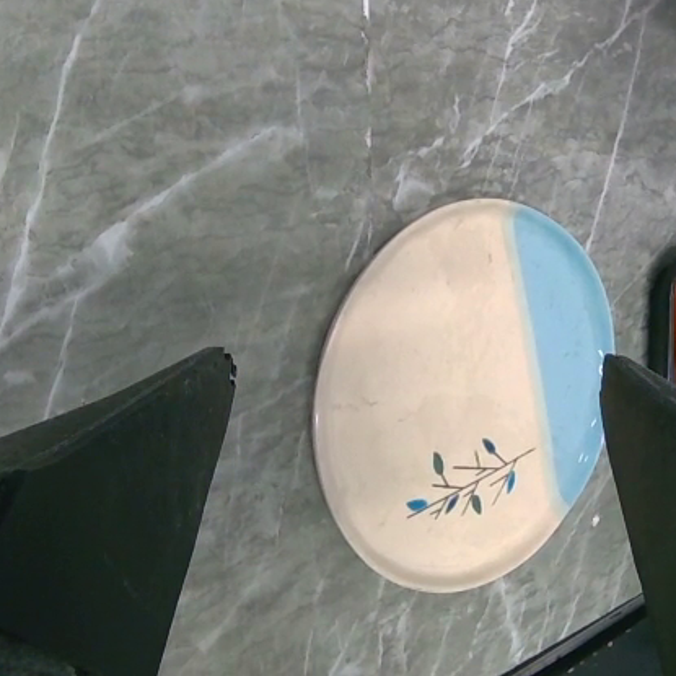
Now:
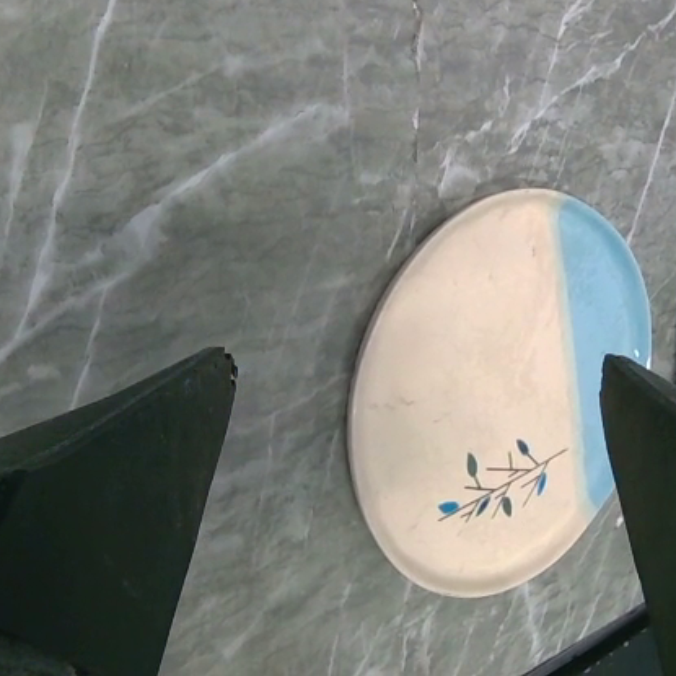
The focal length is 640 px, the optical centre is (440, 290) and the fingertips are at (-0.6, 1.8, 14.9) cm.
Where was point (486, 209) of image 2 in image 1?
[441, 219]
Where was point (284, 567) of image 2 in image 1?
[256, 563]
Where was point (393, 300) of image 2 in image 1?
[352, 306]
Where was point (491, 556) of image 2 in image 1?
[462, 552]
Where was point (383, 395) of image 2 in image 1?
[346, 396]
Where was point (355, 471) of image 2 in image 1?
[322, 470]
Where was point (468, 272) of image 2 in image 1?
[426, 279]
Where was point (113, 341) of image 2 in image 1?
[85, 348]
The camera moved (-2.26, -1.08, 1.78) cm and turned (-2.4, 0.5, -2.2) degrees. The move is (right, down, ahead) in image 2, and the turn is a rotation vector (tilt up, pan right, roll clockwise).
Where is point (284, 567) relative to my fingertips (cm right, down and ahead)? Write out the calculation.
In image 1: (256, 563)
Lens distortion: small
Corrected for the turn = (256, 563) rotated by (2.4, -0.5, 2.2) degrees = (243, 525)
Shift in y = 525 - 567 = -42 px
Pixels from centre = 525 - 290 = 235 px
Depth = (focal length * move down - pixels from centre * move ahead) / shift = (640 * (-1.08) - 235 * 1.78) / (-42) = (-691.2 - 418.3) / (-42) = -1109.5 / (-42) = 26.4 cm
Right of the camera = (x - centre x) * depth / focal length = (284 - 440) * 26.4 / 640 = -6.4 cm
Down from the camera = (y - centre y) * depth / focal length = (567 - 290) * 26.4 / 640 = 11.4 cm
From the fingertips = (right, down, depth) - fingertips = (-6.4, 11.4, 26.4) - (-0.6, 1.8, 14.9) = (-5.8, 9.6, 11.5) cm
Between the fingers? no
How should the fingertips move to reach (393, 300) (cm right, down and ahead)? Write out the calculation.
In image 1: (352, 306)
Lens distortion: small
Corrected for the turn = (352, 306) rotated by (2.4, -0.5, 2.2) degrees = (346, 276)
Shift in x = 346 - 393 = -47 px
Pixels from centre = 346 - 440 = -94 px
Depth = (focal length * move right - pixels from centre * move ahead) / shift = (640 * (-2.26) - (-94) * 1.78) / (-47) = (-1446.4 - (-167.32)) / (-47) = -1279.08 / (-47) = 27.2 cm
Right of the camera = (x - centre x) * depth / focal length = (393 - 440) * 27.2 / 640 = -2.0 cm
Down from the camera = (y - centre y) * depth / focal length = (300 - 290) * 27.2 / 640 = 0.4 cm
From the fingertips = (right, down, depth) - fingertips = (-2.0, 0.4, 27.2) - (-0.6, 1.8, 14.9) = (-1.4, -1.4, 12.3) cm
Between the fingers? no
